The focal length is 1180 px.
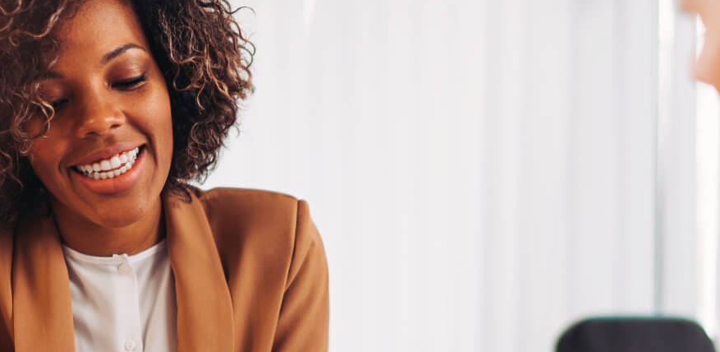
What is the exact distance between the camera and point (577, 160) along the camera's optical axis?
320 centimetres

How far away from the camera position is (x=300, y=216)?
53.9 inches

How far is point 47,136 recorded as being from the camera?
1215 mm

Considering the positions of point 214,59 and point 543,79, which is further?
point 543,79

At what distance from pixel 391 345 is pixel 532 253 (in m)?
0.56

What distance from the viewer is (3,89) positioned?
3.93 feet

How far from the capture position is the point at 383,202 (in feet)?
11.8

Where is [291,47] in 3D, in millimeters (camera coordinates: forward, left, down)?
(3813, 224, -414)

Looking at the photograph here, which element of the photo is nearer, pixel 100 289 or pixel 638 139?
pixel 100 289

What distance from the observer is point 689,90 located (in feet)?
9.91

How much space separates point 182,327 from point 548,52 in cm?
217

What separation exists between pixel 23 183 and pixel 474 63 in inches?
87.5

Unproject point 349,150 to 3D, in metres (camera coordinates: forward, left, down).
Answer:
(3.66, 0.03, -0.08)

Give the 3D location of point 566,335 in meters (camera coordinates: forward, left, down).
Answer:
(1.94, -0.33, 0.26)

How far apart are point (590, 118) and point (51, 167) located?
7.12 ft

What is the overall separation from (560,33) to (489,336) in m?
0.86

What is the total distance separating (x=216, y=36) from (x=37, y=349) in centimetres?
43

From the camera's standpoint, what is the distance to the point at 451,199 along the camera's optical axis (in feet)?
11.3

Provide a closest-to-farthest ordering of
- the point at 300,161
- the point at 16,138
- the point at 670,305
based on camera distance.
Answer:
the point at 16,138
the point at 670,305
the point at 300,161

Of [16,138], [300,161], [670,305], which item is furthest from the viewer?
[300,161]

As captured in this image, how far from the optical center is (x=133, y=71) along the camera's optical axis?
4.08 ft

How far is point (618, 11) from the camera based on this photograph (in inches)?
124

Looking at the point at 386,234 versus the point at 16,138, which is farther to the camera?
the point at 386,234
